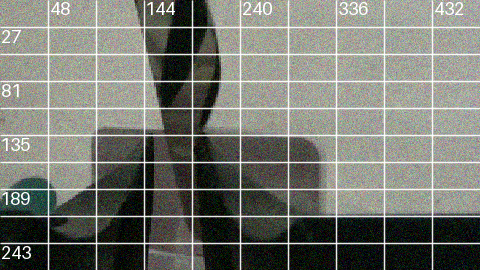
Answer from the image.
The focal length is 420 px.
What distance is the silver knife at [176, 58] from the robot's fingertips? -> About 0.040 m.
